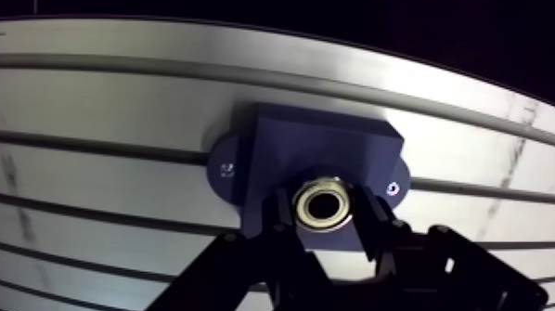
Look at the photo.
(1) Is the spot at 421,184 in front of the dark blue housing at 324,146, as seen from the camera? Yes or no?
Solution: no
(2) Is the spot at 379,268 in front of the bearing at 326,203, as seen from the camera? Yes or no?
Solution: yes
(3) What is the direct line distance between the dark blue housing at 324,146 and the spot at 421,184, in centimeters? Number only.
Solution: 9.1
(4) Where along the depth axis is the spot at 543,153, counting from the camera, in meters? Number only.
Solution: 0.214
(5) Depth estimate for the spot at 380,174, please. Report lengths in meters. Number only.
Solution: 0.180
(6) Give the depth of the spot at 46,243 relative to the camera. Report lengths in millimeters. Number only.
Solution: 217
